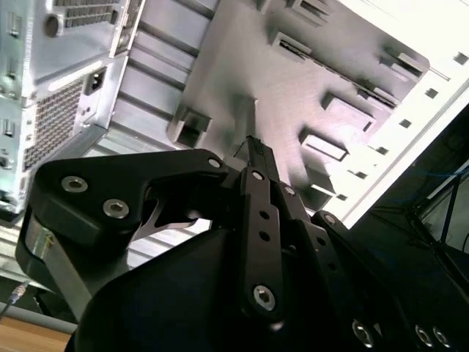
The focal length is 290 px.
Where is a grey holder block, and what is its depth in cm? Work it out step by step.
Location: (189, 125)
Endpoints: (180, 144), (196, 111)
Apparent size = √((196 − 180)² + (144 − 111)²) = 37 px
Real size ≈ 4.1 cm
Depth = focal length × real size / apparent size = 290 × 4.1 / 37 = 32.1 cm
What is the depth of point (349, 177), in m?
0.374
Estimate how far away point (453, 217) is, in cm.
127.4
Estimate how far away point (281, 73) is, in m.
0.303
